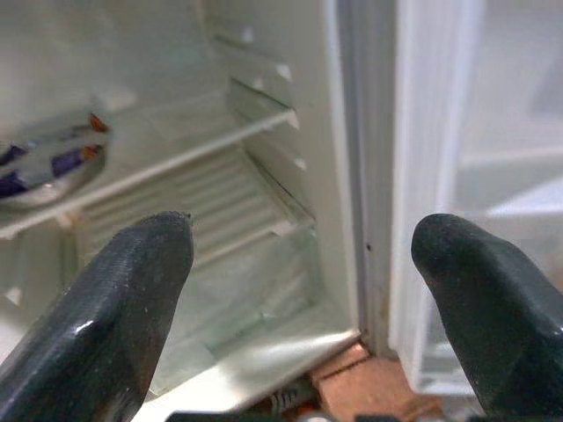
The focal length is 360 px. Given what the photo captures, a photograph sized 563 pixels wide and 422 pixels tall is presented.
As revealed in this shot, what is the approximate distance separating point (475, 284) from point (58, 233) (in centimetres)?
67.4

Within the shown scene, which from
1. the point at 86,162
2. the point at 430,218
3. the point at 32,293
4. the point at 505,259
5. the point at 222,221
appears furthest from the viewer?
the point at 222,221

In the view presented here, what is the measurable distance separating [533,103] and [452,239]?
0.285 metres

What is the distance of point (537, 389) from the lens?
6.0cm

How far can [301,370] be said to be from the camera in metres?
0.623

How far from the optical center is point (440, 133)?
0.251m

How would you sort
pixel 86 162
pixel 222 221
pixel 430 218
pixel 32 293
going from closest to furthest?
pixel 430 218, pixel 86 162, pixel 32 293, pixel 222 221

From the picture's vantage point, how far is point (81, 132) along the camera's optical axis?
1.405 feet

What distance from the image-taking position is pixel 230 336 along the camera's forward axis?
2.074 feet

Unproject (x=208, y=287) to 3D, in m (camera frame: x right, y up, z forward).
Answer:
(-0.118, -0.113, 0.534)

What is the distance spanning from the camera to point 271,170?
622mm

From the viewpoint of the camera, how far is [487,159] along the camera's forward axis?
33.4cm

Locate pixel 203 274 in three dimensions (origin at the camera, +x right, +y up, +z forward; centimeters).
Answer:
(-12.1, -9.1, 51.2)

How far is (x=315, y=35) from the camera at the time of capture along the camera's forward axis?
34.1 cm

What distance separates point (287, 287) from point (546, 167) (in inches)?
16.80

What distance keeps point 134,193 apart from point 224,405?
40.0cm

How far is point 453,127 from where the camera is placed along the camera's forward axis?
243mm

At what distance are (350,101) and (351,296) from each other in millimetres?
341

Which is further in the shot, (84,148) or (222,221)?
(222,221)

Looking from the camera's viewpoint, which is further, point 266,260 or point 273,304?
point 273,304

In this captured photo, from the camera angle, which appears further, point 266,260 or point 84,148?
point 266,260

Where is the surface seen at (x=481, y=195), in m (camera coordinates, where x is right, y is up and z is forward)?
(0.173, 0.015, 0.317)
